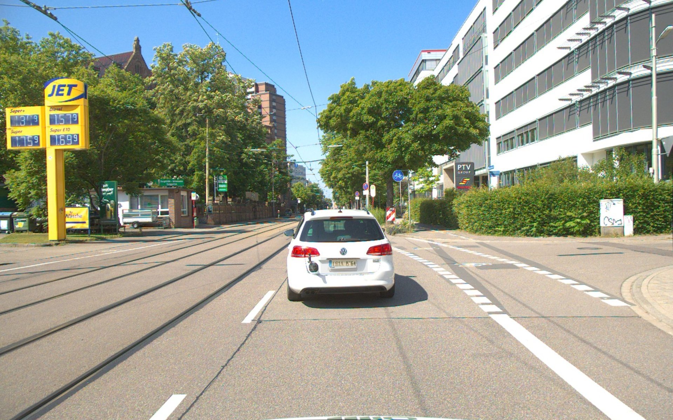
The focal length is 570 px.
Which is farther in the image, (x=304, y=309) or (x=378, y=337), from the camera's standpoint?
(x=304, y=309)

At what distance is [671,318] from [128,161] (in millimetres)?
37162

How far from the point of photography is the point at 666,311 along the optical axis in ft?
25.6

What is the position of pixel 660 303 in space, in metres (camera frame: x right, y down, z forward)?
(4.66, 1.36, 8.26)

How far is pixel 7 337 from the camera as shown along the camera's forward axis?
713 centimetres

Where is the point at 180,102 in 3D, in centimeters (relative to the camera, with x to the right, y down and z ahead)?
(-1996, -1232, 7001)

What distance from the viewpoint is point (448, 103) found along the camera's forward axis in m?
32.4

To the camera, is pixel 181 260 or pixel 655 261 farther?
pixel 181 260

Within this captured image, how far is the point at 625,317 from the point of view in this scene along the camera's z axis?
7.61 meters

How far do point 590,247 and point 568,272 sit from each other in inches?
227

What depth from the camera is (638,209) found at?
22.0 meters

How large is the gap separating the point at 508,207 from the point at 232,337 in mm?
18926

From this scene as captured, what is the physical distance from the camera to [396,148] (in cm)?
3002

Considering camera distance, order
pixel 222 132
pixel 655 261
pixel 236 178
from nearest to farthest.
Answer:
pixel 655 261
pixel 222 132
pixel 236 178

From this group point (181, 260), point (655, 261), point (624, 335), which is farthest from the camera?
point (181, 260)

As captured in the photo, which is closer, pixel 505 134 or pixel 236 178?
pixel 505 134

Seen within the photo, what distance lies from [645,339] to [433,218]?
3415 cm

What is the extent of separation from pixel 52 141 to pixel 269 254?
53.6 ft

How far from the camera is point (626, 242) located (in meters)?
18.4

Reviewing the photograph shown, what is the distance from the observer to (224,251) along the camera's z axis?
2187 cm

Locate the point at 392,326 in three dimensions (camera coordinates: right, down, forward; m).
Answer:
(0.66, 1.51, 7.46)

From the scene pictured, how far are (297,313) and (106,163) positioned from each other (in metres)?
33.9

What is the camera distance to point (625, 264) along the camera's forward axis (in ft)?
42.1
